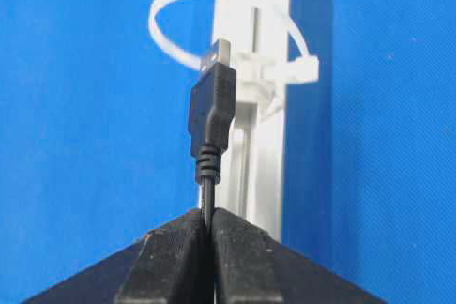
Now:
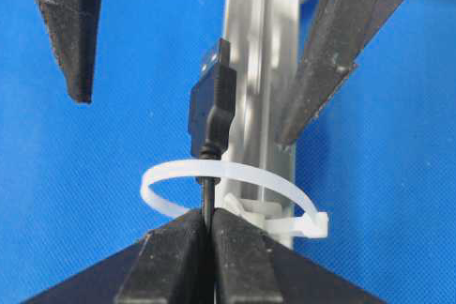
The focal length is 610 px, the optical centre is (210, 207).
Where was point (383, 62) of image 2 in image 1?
out of view
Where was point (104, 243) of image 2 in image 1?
[115, 108]
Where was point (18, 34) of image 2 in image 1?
out of view
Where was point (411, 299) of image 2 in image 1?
[396, 156]
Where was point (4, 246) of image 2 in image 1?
[23, 111]
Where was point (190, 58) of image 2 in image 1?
out of view
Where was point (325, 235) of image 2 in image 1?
[316, 78]
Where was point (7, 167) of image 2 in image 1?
[24, 43]
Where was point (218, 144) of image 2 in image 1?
on the gripper
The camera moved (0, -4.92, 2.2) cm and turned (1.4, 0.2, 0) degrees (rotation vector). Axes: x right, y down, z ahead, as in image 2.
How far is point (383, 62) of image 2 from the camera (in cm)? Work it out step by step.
Same point in image 1: out of view, so can't triangulate
Depth: about 26.9 cm
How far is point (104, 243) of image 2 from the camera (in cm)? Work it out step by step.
Same point in image 1: (115, 108)
Lens distortion: small
Without the rotation = (115, 108) rotated by (-1.4, -0.2, 0) degrees = (113, 123)
Parallax in y = 123 - 243 = -120 px
Pixels from centre = 123 - 207 = -84 px
Depth = (focal length * move down - pixels from centre * move ahead) / parallax = (610 * (-4.92) - (-84) * 2.2) / (-120) = (-3001.2 - (-184.8)) / (-120) = -2816.4 / (-120) = 23.5 cm
